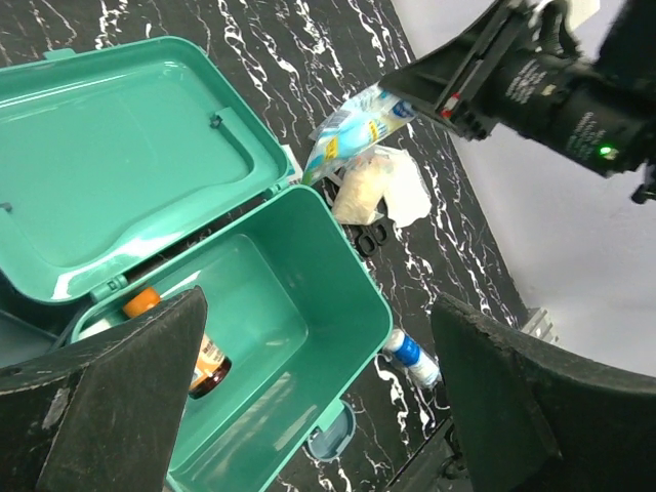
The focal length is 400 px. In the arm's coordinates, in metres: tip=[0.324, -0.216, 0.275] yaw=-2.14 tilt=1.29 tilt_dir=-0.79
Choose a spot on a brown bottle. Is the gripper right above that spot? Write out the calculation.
Brown bottle: at (212, 364)
Where the gripper would land: (135, 348)
Error right in the image ≈ 0.052 m
Error up in the image ≈ -0.012 m
Image right, in the arm's axes = (cos(yaw), sin(yaw)) = (cos(-2.14), sin(-2.14)) = (-0.539, -0.842)
Image up, in the arm's axes = (-sin(yaw), cos(yaw)) = (0.842, -0.539)
Move = error right × image right + error up × image up = 0.052 × (-0.539, -0.842) + (-0.012) × (0.842, -0.539) = (-0.038, -0.037) m
Target = tip + move = (0.324, -0.216) + (-0.038, -0.037) = (0.286, -0.253) m
Distance to move = √((-0.038)² + (-0.037)²) = 0.053 m
Lined up (within 0.02 m)? 0.053 ≥ 0.02, so no
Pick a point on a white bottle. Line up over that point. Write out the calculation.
White bottle: at (424, 369)
Where the gripper would land: (135, 348)
Error right in the image ≈ 0.341 m
Error up in the image ≈ -0.005 m
Image right, in the arm's axes = (cos(yaw), sin(yaw)) = (cos(-2.14), sin(-2.14)) = (-0.539, -0.842)
Image up, in the arm's axes = (-sin(yaw), cos(yaw)) = (0.842, -0.539)
Move = error right × image right + error up × image up = 0.341 × (-0.539, -0.842) + (-0.005) × (0.842, -0.539) = (-0.188, -0.284) m
Target = tip + move = (0.324, -0.216) + (-0.188, -0.284) = (0.136, -0.500) m
Distance to move = √((-0.188)² + (-0.284)²) = 0.341 m
Lined up already (within 0.02 m)? 0.341 ≥ 0.02, so no
